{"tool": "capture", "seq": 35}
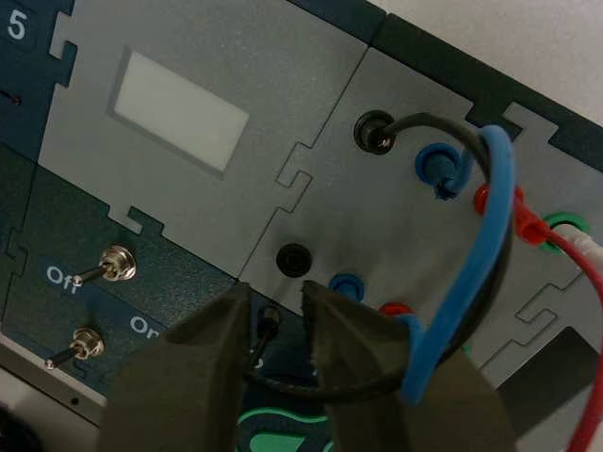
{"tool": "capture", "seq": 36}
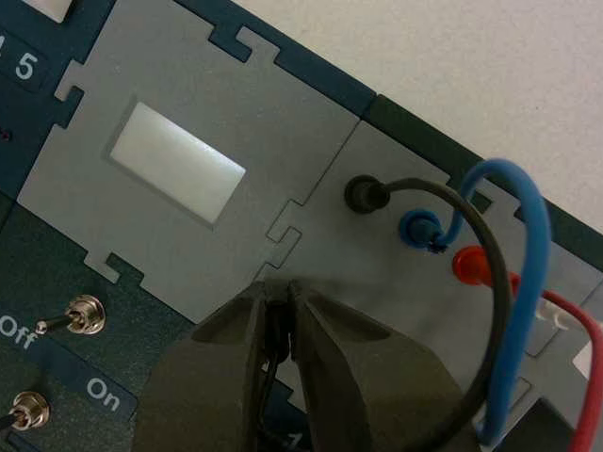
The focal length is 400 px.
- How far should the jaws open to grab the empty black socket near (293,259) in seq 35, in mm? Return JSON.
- {"answer_mm": 14}
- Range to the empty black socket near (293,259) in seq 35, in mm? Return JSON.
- {"answer_mm": 156}
